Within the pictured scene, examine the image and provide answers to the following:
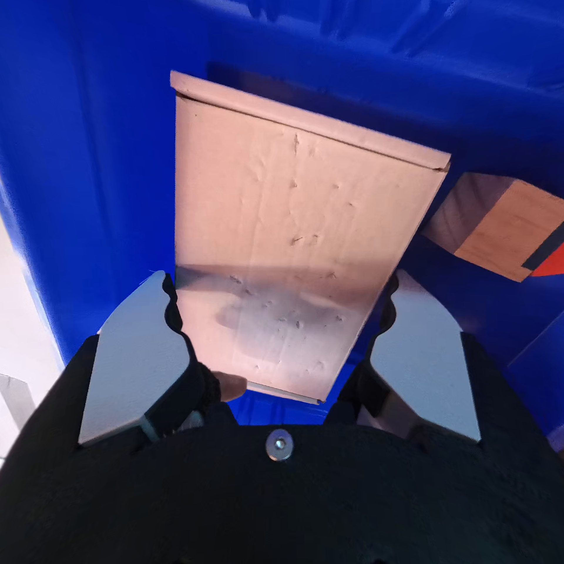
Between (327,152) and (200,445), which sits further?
(327,152)

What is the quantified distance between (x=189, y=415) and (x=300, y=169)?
0.09 meters

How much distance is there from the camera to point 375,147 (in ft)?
0.28

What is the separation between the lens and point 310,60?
97 millimetres

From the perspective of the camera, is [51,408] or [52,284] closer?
[51,408]

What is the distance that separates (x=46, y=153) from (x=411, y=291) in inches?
5.24

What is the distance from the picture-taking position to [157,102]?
9.4 centimetres

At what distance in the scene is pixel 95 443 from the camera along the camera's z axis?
5.4cm

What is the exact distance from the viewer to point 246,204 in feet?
0.33

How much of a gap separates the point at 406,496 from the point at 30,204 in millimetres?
116

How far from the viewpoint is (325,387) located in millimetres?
152

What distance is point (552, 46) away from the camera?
0.06 metres

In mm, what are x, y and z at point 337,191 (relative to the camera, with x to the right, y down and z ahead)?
(22, -36, 94)

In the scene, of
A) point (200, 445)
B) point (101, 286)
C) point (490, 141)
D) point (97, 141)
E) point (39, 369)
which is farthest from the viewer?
point (39, 369)

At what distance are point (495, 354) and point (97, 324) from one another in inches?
10.64

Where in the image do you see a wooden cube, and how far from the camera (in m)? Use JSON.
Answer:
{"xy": [500, 232], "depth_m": 0.110}

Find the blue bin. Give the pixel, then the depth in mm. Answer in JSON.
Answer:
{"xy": [91, 152], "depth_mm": 79}

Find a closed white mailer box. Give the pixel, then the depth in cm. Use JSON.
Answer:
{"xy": [290, 232], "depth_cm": 10.5}

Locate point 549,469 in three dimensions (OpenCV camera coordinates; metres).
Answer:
(0.055, 0.039, 0.049)

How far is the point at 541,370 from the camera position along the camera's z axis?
172 millimetres
